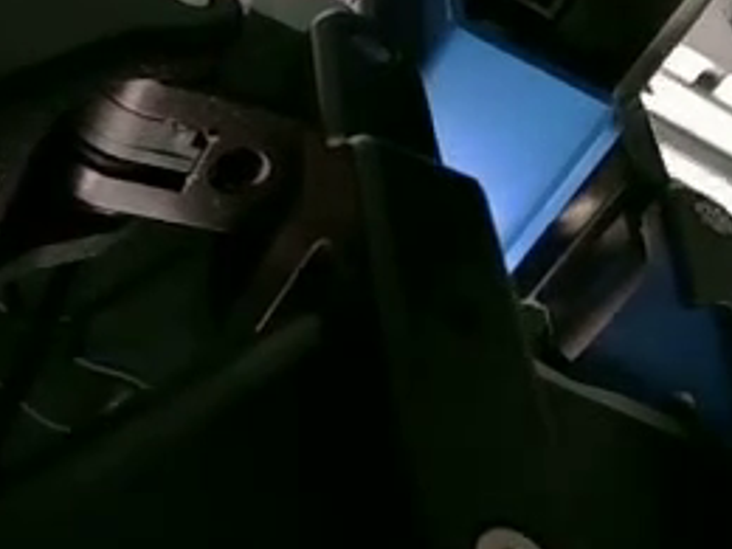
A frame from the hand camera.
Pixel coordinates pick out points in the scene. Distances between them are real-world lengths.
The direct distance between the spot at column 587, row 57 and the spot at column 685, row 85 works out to 25.2 centimetres.
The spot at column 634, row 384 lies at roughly 11.1 centimetres from the camera.
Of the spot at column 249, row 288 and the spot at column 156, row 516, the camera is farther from the spot at column 249, row 288.
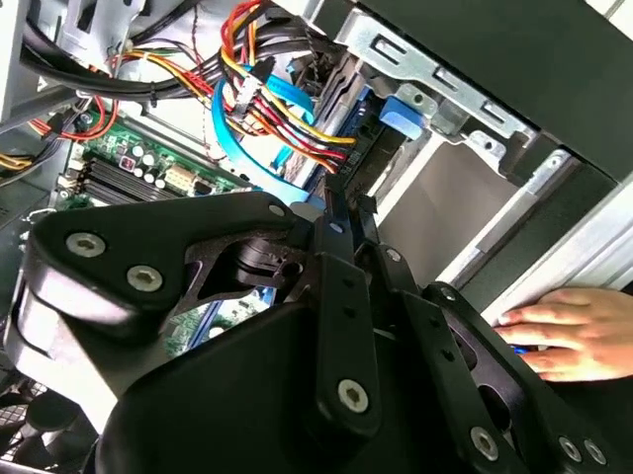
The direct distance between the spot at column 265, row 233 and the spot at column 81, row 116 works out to 26.6 centimetres.
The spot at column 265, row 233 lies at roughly 10.5 centimetres from the camera.
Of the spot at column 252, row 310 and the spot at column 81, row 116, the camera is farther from the spot at column 252, row 310.
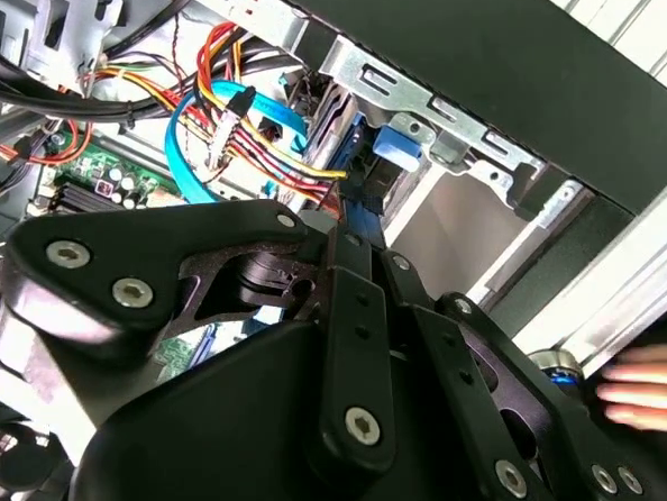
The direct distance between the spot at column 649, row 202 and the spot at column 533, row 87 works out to 6.3 centimetres.
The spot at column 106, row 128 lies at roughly 30.0 centimetres from the camera.
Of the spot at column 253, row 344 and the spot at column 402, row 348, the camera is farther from the spot at column 402, row 348.
